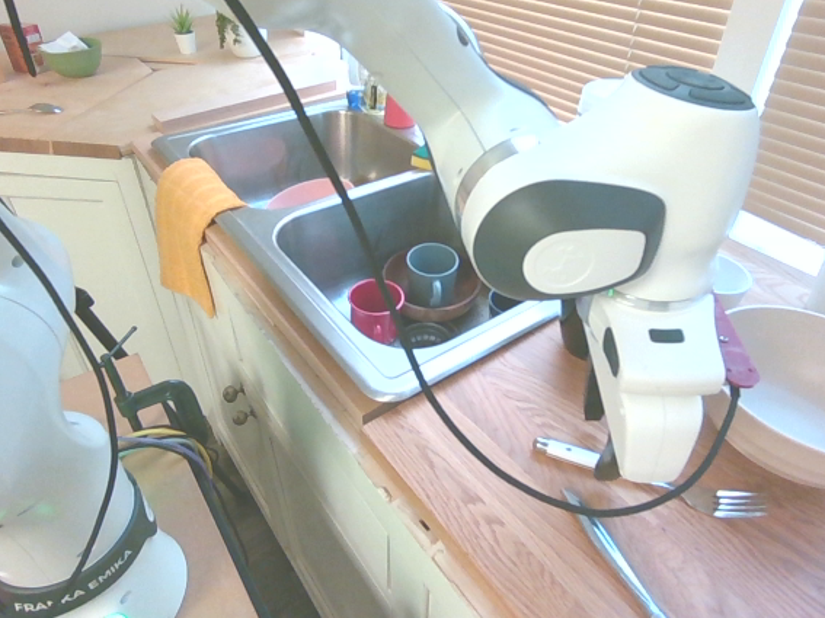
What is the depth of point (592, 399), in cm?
54.3
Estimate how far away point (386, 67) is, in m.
0.37
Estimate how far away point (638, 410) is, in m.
0.37
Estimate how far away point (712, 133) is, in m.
0.30
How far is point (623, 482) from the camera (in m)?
0.49
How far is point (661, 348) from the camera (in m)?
0.36
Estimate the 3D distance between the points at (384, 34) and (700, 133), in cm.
18.7
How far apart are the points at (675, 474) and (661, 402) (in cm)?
5.8
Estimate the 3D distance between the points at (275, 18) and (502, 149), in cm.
15.2
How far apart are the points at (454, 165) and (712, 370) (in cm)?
20.5
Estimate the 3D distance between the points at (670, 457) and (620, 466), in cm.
3.3
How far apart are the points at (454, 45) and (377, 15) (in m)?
0.06
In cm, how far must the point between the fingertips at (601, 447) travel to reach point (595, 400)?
4.2
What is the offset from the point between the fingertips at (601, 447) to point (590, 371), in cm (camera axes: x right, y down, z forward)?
-1.0, -7.0, 0.1
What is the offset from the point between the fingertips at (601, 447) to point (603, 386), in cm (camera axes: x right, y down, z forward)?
-2.7, -7.3, -8.0
